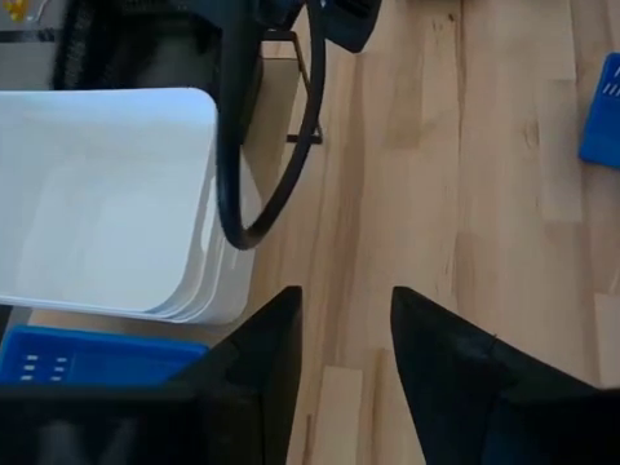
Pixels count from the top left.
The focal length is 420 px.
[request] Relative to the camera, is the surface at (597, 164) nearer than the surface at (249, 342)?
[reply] no
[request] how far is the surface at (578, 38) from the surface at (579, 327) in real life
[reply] 37.3 cm
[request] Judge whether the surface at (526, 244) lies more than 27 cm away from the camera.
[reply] yes
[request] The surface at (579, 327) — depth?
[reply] 41.9 cm
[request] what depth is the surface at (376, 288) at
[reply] 46.4 cm
